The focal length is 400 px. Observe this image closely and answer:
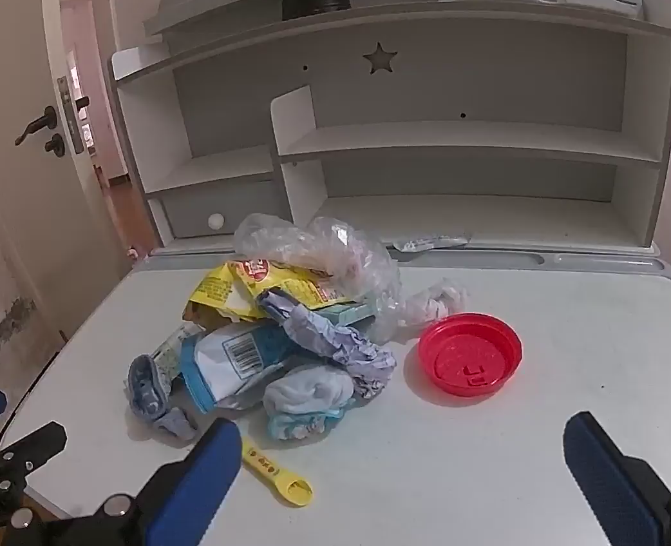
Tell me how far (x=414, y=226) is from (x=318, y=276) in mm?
251

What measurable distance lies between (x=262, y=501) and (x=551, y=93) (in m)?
0.618

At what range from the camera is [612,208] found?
0.513 metres

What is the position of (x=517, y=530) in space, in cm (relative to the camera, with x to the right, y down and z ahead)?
(10.9, 16.1, 19.0)

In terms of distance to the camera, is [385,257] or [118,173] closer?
[385,257]

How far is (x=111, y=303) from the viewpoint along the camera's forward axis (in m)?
0.544

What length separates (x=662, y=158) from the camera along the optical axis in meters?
0.339

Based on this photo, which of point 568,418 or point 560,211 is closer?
point 568,418

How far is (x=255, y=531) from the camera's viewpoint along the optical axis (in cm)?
22.9

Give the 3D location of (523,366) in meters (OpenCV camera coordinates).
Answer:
(0.159, 0.079, 0.304)

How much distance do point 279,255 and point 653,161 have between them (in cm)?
43.7

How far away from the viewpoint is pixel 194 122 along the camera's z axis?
677 millimetres

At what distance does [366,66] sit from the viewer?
0.551m

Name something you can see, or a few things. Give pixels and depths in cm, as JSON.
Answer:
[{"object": "red lid", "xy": [469, 360], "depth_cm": 31.5}]

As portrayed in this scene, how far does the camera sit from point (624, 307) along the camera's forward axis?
0.332 meters

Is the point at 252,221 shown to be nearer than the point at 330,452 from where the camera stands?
No

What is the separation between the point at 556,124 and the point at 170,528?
0.634 metres

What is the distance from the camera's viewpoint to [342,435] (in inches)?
11.29
